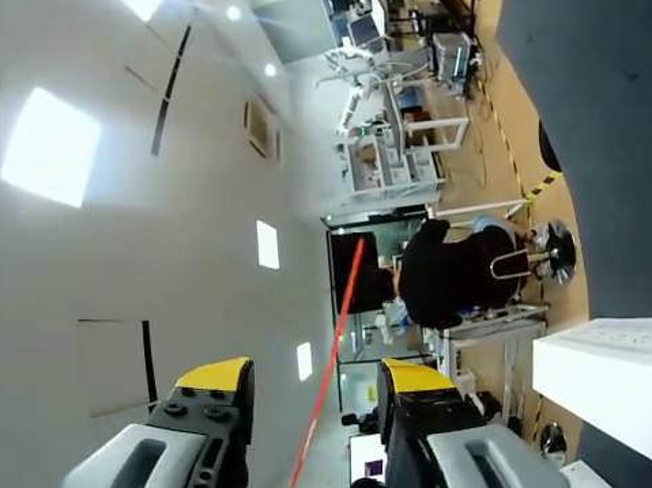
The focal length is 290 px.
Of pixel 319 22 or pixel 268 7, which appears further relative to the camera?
pixel 319 22

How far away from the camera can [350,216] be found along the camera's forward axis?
237.41 inches

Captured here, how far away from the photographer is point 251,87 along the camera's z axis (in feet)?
12.427

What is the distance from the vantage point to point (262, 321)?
3370mm

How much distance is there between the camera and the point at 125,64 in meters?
1.495

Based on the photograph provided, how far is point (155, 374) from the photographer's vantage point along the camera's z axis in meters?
1.617

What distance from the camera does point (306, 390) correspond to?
14.732 ft

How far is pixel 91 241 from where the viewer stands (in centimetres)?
129.5

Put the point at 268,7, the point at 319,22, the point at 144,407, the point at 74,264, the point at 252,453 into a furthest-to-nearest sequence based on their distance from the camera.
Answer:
1. the point at 319,22
2. the point at 268,7
3. the point at 252,453
4. the point at 144,407
5. the point at 74,264

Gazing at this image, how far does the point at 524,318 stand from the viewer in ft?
5.445

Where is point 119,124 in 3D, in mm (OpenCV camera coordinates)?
(-1464, -848, 1517)

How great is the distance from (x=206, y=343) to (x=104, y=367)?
1105mm

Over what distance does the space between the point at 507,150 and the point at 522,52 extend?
73.91 inches

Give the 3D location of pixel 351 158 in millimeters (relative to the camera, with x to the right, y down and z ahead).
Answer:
(442, -1446, 4696)

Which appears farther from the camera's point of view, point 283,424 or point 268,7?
point 268,7

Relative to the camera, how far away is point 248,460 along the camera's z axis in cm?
242.3

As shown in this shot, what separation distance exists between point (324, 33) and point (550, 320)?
616.2 centimetres

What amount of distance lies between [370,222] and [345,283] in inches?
160.09

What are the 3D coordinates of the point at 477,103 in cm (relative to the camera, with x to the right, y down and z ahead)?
(136.9, -124.5, 209.7)

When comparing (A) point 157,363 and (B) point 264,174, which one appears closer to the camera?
(A) point 157,363

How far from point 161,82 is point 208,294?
2.000m

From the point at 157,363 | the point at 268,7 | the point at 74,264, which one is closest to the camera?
the point at 74,264

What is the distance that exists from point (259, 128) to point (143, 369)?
3568 millimetres
